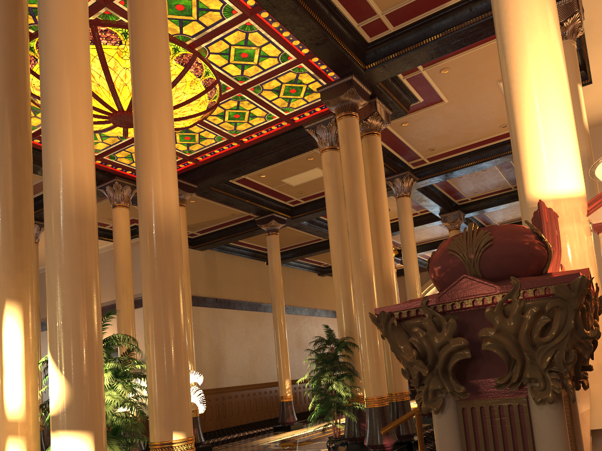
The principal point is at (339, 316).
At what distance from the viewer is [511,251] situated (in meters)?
1.15

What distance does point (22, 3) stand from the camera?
442cm

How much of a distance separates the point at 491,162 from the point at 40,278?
623 inches

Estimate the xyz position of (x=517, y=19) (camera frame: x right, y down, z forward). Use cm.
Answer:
(98, -169, 289)

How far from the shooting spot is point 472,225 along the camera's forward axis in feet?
3.96

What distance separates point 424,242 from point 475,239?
19685mm

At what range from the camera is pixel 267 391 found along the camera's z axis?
18.9 m

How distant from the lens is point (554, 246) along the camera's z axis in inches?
102

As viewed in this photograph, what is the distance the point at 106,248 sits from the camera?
54.4 feet

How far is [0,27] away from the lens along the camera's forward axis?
425 centimetres

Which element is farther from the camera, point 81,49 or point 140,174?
point 140,174

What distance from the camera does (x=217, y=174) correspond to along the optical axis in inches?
437

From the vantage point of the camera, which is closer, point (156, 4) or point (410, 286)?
point (156, 4)

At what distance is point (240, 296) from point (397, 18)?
12473 mm

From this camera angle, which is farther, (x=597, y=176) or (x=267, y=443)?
(x=267, y=443)

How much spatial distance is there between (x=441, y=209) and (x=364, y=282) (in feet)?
27.8

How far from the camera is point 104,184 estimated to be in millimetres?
10800

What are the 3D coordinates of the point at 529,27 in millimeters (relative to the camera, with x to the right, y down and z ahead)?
(1033, -1616, 2859)

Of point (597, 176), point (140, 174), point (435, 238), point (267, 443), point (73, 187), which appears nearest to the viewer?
point (597, 176)

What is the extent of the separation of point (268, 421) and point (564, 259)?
1594 centimetres

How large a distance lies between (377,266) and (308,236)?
31.3ft

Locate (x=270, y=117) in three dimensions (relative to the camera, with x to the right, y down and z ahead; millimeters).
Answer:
(-1363, -3699, 9504)

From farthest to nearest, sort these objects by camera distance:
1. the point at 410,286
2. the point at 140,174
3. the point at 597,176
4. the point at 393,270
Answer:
1. the point at 410,286
2. the point at 393,270
3. the point at 140,174
4. the point at 597,176
